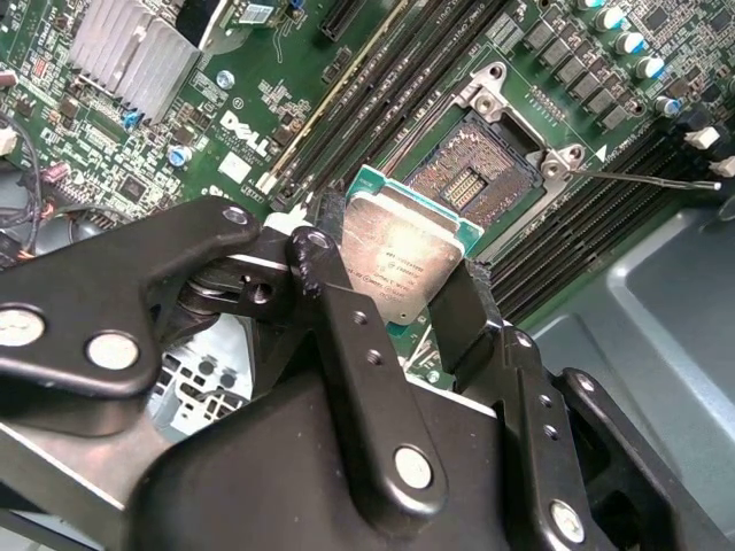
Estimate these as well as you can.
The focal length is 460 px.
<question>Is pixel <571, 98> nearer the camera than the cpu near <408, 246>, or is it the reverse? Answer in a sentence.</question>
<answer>The cpu near <408, 246> is the nearer one.</answer>
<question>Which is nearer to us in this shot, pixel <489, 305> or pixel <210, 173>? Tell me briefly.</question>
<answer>Closer: pixel <489, 305></answer>
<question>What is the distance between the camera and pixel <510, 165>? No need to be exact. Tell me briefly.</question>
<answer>Roughly 22 centimeters from the viewpoint.</answer>
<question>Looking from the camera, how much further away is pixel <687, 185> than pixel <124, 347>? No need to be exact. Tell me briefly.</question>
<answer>Estimated 15 centimeters.</answer>
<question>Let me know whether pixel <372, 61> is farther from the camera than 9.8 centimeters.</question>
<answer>Yes.</answer>
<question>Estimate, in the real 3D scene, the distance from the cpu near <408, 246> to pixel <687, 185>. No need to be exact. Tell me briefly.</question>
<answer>approx 16 centimeters</answer>
